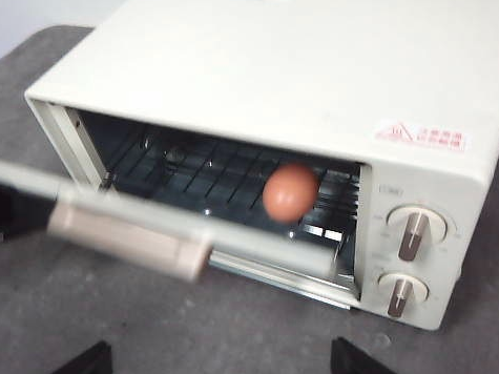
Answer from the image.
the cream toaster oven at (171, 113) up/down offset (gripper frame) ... 3.4 cm up
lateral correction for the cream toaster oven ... 3.5 cm left
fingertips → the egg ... 27.3 cm
